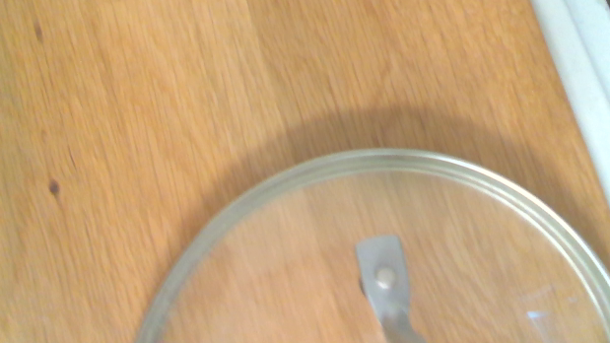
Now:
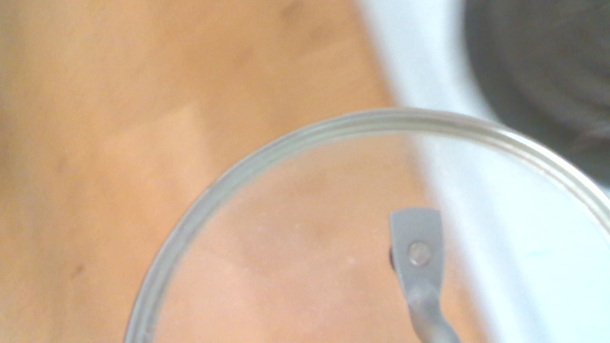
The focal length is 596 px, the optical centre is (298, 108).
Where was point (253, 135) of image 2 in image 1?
[334, 24]
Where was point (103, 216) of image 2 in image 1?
[102, 112]
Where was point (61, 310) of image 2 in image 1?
[22, 246]
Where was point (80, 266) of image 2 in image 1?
[58, 182]
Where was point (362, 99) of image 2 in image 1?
out of view
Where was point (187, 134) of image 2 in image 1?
[238, 10]
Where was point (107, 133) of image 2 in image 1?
out of view
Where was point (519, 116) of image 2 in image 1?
out of view
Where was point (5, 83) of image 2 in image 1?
out of view
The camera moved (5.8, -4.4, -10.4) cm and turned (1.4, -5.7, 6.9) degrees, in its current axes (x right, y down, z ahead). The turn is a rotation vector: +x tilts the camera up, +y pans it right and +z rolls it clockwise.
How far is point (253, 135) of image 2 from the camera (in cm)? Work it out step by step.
Same point in image 1: (334, 24)
Lens distortion: small
Corrected for the turn = (334, 24) rotated by (-1.4, 5.7, -6.9) degrees = (384, 31)
Parallax in x = 384 - 253 = 131 px
Pixels from centre = 384 - 298 = 86 px
Depth = (focal length * move right - pixels from centre * move ahead) / parallax = (596 * 5.8 - 86 * (-10.4)) / 131 = (3456.8 - (-894.4)) / 131 = 4351.2 / 131 = 33.2 cm
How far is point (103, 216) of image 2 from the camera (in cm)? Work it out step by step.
Same point in image 1: (102, 112)
Lens distortion: small
Corrected for the turn = (102, 112) rotated by (-1.4, 5.7, -6.9) degrees = (168, 146)
Parallax in y = 146 - 216 = -70 px
Pixels from centre = 146 - 108 = 38 px
Depth = (focal length * move down - pixels from centre * move ahead) / parallax = (596 * (-4.4) - 38 * (-10.4)) / (-70) = (-2622.4 - (-395.2)) / (-70) = -2227.2 / (-70) = 31.8 cm
